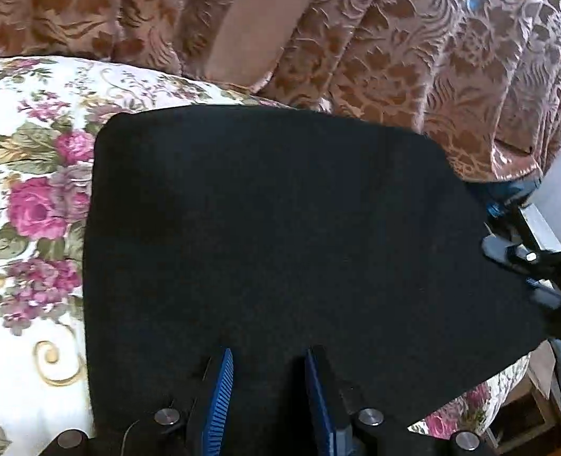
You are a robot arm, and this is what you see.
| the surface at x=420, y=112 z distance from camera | 24.8 inches |
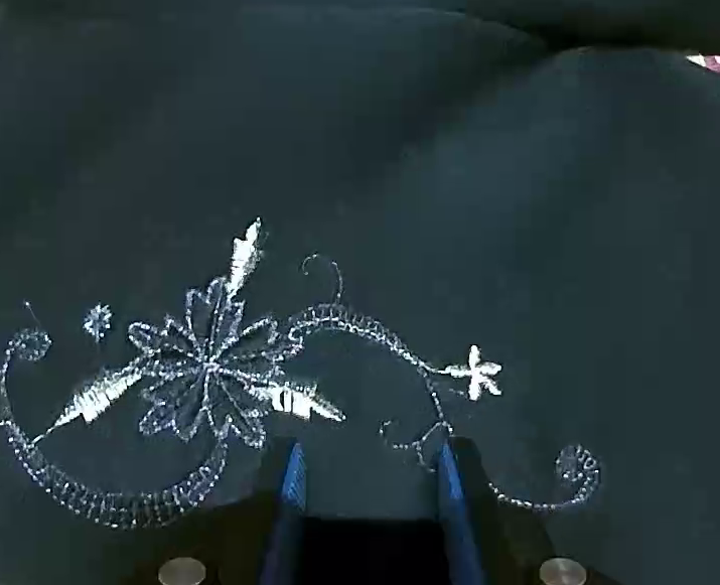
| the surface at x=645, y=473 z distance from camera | 5.2 inches |
